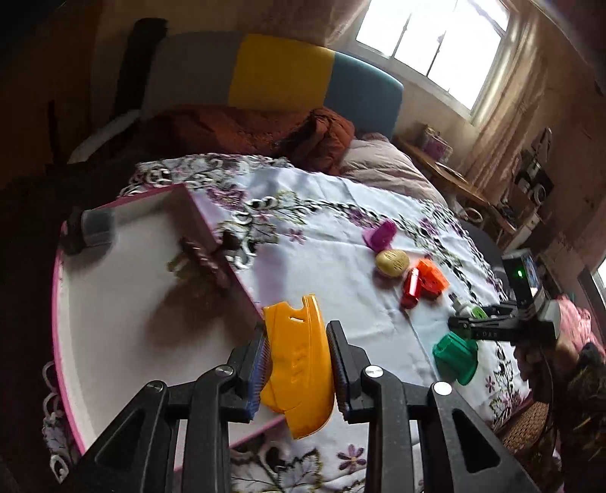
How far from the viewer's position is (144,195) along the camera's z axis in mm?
251

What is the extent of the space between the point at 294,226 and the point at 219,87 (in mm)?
775

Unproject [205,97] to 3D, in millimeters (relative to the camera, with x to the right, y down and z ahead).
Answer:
(-358, -647, 677)

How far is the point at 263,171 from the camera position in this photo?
0.41 metres

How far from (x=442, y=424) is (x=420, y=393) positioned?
2.0 cm

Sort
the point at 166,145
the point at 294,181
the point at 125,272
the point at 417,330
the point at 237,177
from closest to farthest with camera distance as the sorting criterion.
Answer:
the point at 125,272
the point at 417,330
the point at 237,177
the point at 294,181
the point at 166,145

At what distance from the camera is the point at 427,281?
321 millimetres

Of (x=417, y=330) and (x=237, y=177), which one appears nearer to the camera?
(x=417, y=330)

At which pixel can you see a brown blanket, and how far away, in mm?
[265, 132], 618 mm

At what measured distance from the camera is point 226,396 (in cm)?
6.8

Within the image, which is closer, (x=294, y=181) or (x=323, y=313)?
(x=323, y=313)

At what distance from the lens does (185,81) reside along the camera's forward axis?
0.62m

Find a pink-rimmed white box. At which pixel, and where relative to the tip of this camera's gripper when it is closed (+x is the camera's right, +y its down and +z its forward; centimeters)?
(114, 303), offset (-18.3, 0.4, 4.6)

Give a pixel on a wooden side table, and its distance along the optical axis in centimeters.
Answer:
(465,186), 97.0 centimeters

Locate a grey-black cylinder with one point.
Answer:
[91,229]

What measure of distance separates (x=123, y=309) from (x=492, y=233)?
2.26m

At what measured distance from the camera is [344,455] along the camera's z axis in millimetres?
146

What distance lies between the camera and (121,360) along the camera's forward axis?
0.482 ft

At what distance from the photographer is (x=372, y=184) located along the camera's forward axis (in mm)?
624

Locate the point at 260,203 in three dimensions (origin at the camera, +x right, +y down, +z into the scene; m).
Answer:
(-0.059, -0.096, 0.350)

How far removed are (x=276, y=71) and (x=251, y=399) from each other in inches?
39.22
